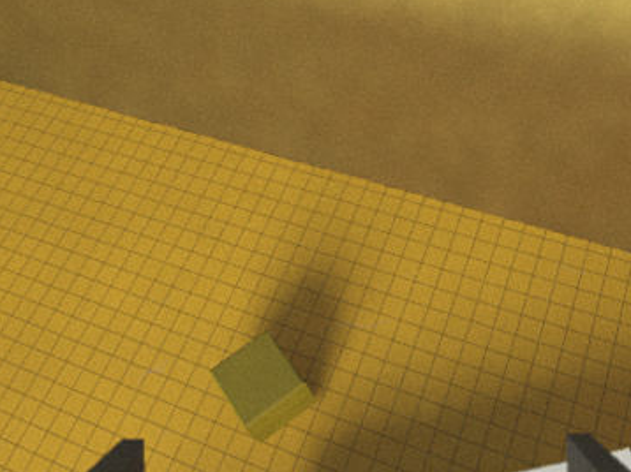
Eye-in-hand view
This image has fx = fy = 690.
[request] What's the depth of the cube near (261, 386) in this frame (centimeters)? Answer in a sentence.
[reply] Relative to the camera, the cube near (261, 386) sits at a depth of 30.3 centimeters.
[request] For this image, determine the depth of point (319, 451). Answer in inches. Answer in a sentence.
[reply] The distance from the camera to point (319, 451) is 12.5 inches.
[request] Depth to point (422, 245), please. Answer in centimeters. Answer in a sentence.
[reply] The distance from the camera to point (422, 245) is 35.6 centimeters.
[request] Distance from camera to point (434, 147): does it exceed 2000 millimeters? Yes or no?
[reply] no
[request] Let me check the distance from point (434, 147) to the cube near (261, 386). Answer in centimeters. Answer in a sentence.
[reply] The actual distance between point (434, 147) and the cube near (261, 386) is close to 68.3 centimeters.
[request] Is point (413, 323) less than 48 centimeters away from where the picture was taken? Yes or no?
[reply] yes
